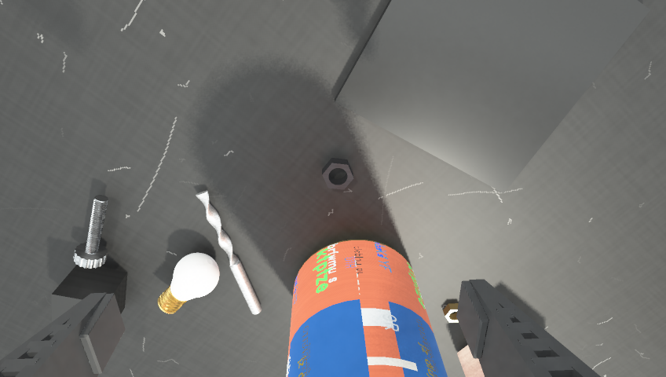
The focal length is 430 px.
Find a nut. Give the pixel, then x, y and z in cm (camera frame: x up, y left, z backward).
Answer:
(340, 181), at (0.3, -0.4, -20.2)

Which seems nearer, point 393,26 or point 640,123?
point 393,26

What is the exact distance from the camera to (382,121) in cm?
18.9

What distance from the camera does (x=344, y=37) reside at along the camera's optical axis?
0.178 meters

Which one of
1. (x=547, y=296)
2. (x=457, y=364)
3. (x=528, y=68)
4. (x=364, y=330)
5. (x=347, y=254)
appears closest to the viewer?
(x=364, y=330)

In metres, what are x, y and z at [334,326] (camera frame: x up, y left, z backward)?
(-0.053, 0.000, -0.165)

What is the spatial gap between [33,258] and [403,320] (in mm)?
190

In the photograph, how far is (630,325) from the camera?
25.3 cm

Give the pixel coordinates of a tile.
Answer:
(484,75)

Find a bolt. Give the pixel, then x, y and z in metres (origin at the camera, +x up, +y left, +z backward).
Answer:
(93, 247), at (-0.028, 0.116, -0.208)

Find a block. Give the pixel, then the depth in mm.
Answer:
(86, 285), 210 mm

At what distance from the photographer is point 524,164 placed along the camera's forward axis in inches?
7.86

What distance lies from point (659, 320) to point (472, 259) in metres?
0.126

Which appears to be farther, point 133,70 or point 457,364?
point 457,364

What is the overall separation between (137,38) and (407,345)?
6.35 inches

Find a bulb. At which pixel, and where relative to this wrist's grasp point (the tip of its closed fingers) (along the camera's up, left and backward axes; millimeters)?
(189, 281), offset (-11, 56, -80)

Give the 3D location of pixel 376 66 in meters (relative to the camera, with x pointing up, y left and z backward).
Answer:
(0.051, -0.018, -0.178)

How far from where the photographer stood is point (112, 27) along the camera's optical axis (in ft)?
0.569

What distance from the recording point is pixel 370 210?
0.702ft

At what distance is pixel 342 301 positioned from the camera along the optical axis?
0.176m

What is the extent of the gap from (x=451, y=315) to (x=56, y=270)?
215 millimetres

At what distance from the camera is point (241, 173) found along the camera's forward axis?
0.666ft
